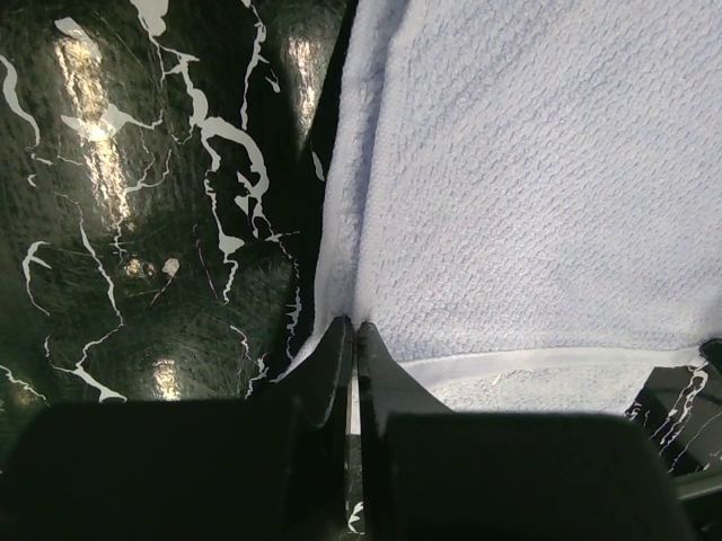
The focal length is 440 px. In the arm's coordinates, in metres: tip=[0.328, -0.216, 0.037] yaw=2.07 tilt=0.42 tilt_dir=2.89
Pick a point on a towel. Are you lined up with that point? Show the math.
Towel: at (522, 213)
Spot straight below the gripper: (348, 311)
Offset right in the picture ≈ 0.067 m
Offset up in the picture ≈ 0.029 m
Picture right, in the arm's axes = (cos(yaw), sin(yaw)) = (cos(2.07), sin(2.07)) = (-0.479, 0.878)
Picture up, in the arm's axes = (-sin(yaw), cos(yaw)) = (-0.878, -0.479)
Move = offset right × picture right + offset up × picture up = 0.067 × (-0.479, 0.878) + 0.029 × (-0.878, -0.479) = (-0.058, 0.045) m
New position = tip + move = (0.328, -0.216) + (-0.058, 0.045) = (0.270, -0.171) m
Length of the move = √((-0.058)² + 0.045²) = 0.073 m
Lined up (within 0.02 m)? 0.073 ≥ 0.02, so no
